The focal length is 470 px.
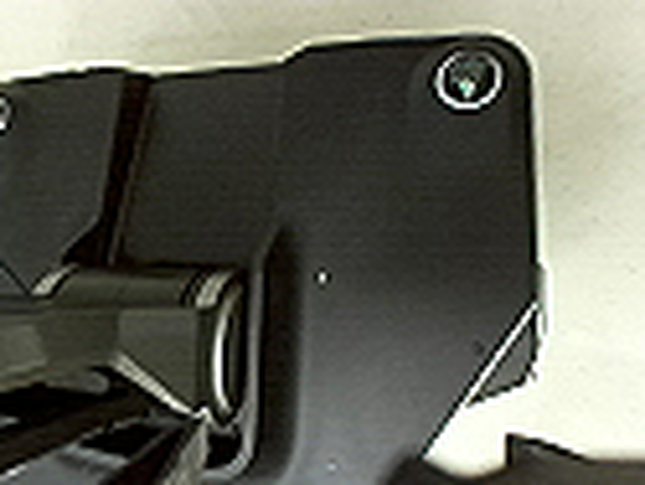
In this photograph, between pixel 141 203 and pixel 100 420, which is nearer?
pixel 100 420

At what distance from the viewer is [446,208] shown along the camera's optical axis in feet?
1.35

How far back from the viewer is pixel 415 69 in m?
0.43

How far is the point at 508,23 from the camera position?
2.274 ft

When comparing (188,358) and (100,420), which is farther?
(188,358)

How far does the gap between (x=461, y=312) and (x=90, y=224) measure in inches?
14.71

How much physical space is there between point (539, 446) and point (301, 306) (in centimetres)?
28.1

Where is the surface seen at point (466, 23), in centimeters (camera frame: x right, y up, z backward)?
(21.0, 32.2, -70.2)

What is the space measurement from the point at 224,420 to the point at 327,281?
0.464ft

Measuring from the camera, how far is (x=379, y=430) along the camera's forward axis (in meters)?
0.38

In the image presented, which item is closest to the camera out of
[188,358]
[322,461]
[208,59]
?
[188,358]

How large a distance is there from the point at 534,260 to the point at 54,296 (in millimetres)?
392

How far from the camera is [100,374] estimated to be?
282 millimetres

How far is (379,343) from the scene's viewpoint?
395 millimetres

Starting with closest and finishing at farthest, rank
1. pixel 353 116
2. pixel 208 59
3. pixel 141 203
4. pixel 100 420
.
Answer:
pixel 100 420, pixel 353 116, pixel 141 203, pixel 208 59

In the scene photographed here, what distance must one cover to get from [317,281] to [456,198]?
5.47 inches

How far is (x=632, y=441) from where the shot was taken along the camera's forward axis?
612 mm

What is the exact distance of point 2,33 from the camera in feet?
2.85

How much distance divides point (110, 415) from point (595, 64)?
72.5cm

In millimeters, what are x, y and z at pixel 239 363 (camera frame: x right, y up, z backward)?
(-65, -95, -361)

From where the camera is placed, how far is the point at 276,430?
1.274ft

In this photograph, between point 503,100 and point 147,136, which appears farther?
point 147,136

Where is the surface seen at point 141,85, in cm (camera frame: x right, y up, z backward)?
(-21.2, 18.5, -53.0)
